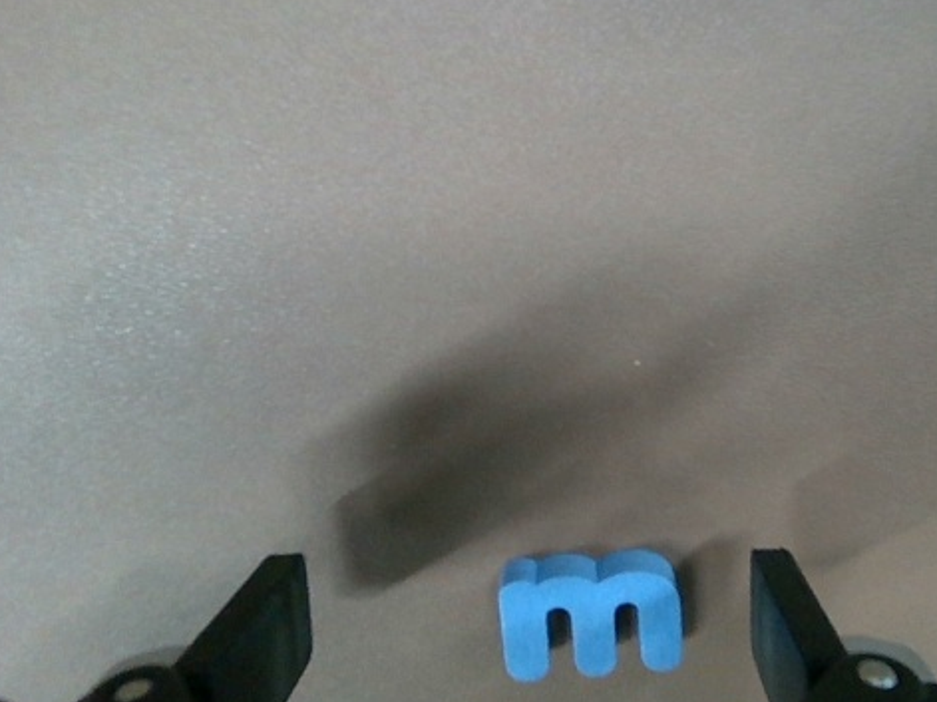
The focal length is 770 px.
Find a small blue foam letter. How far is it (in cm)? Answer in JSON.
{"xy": [587, 587], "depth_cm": 15.2}
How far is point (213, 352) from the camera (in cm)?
14.8
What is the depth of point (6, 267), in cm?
14.3
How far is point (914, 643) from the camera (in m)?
0.167
